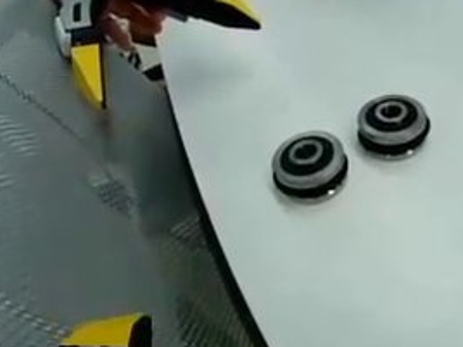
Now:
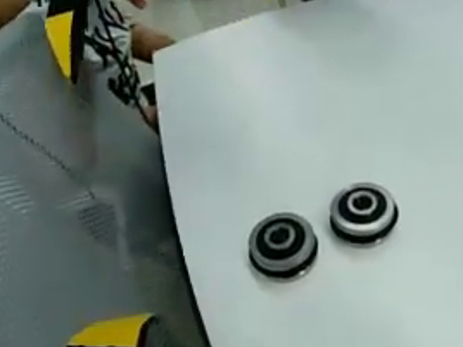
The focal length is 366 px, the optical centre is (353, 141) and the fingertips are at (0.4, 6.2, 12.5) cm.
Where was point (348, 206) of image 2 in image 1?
[375, 115]
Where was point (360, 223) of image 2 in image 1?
[389, 131]
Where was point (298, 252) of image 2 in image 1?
[325, 168]
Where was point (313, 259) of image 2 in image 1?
[342, 177]
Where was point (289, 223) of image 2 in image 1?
[315, 140]
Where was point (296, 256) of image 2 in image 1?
[324, 171]
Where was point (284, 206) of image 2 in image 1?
[307, 127]
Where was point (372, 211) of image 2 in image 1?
[402, 118]
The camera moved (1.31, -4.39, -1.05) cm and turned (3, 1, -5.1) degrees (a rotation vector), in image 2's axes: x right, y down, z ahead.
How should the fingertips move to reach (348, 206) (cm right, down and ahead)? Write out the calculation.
Match in image 1: (375, 115)
Lens distortion: small
Without the rotation = (375, 115) rotated by (-3, -1, 5.1) degrees = (370, 136)
Disparity in y = 136 - 206 = -70 px
Pixels from centre = 136 - 141 = -5 px
Depth = (focal length * move down - pixels from centre * move ahead) / disparity = (366 * (-4.39) - (-5) * (-1.05)) / (-70) = (-1606.74 - 5.25) / (-70) = -1611.99 / (-70) = 23.0 cm
Right of the camera = (x - centre x) * depth / focal length = (348 - 353) * 23.0 / 366 = -0.3 cm
Down from the camera = (y - centre y) * depth / focal length = (206 - 141) * 23.0 / 366 = 4.1 cm
Offset = (right, down, depth) - fingertips = (-0.3, 4.1, 23.0) - (0.4, 6.2, 12.5) = (-0.7, -2.1, 10.5) cm
Between the fingers? no
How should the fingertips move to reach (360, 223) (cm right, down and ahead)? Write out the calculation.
Match in image 1: (389, 131)
Lens distortion: small
Without the rotation = (389, 131) rotated by (-3, -1, 5.1) degrees = (382, 153)
Disparity in y = 153 - 223 = -70 px
Pixels from centre = 153 - 141 = 12 px
Depth = (focal length * move down - pixels from centre * move ahead) / disparity = (366 * (-4.39) - 12 * (-1.05)) / (-70) = (-1606.74 - (-12.6)) / (-70) = -1594.14 / (-70) = 22.8 cm
Right of the camera = (x - centre x) * depth / focal length = (360 - 353) * 22.8 / 366 = 0.4 cm
Down from the camera = (y - centre y) * depth / focal length = (223 - 141) * 22.8 / 366 = 5.1 cm
Offset = (right, down, depth) - fingertips = (0.4, 5.1, 22.8) - (0.4, 6.2, 12.5) = (0.0, -1.1, 10.3) cm
Between the fingers? no
